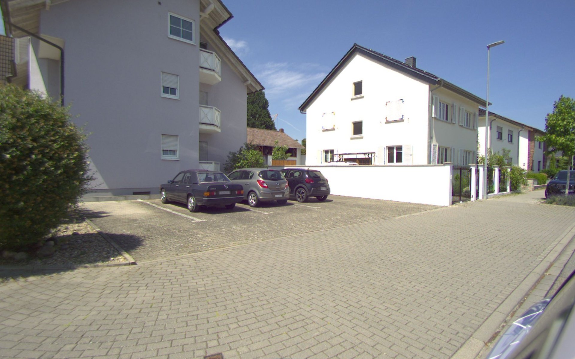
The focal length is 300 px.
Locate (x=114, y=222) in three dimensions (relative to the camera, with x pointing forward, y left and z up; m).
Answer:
(7.76, 4.41, -1.17)

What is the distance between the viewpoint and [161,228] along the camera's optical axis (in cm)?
719

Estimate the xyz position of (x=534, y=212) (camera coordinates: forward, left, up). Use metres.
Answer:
(11.17, -9.43, -1.33)

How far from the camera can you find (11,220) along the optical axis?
4096 millimetres

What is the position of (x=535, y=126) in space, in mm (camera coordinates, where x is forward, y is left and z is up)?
(35033, -29699, 5670)

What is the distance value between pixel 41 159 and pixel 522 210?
1499 centimetres

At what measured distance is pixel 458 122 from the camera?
2093 centimetres

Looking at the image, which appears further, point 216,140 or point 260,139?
point 260,139

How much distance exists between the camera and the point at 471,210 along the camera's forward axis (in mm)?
11281

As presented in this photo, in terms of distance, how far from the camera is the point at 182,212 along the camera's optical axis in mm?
9574

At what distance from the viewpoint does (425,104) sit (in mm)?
18091

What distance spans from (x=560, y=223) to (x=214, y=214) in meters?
10.6

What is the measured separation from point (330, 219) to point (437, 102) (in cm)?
1377

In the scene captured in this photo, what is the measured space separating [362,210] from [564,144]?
11.8 m

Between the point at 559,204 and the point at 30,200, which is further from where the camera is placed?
the point at 559,204

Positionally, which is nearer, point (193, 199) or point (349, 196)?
point (193, 199)

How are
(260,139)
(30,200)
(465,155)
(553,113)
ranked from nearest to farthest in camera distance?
1. (30,200)
2. (553,113)
3. (465,155)
4. (260,139)

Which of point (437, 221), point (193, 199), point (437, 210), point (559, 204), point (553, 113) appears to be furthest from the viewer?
point (553, 113)

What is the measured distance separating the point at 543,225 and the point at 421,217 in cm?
319

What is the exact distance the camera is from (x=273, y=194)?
37.2 feet

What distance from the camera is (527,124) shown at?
32.3 m

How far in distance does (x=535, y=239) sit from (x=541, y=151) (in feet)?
143

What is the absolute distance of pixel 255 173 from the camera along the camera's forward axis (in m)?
11.6
